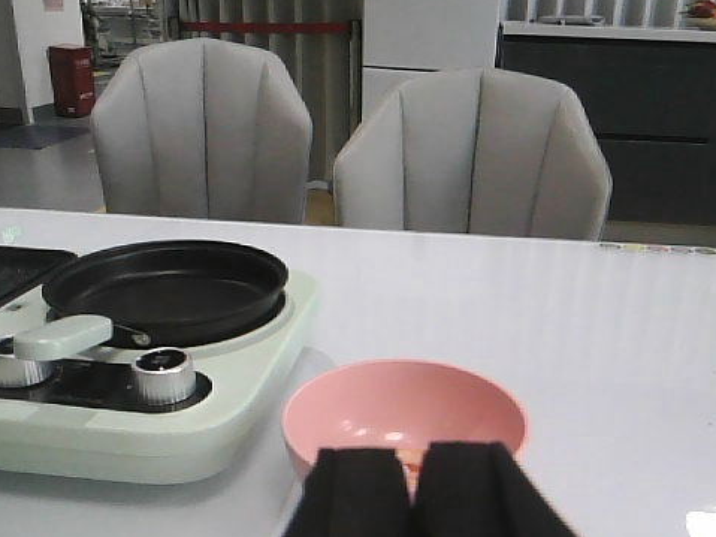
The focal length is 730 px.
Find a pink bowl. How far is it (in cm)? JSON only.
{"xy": [404, 406], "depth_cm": 44.1}
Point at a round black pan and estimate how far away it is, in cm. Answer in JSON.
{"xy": [187, 293], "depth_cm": 55.0}
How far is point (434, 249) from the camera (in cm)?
85.6
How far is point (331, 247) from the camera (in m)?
0.847
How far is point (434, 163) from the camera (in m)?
1.338
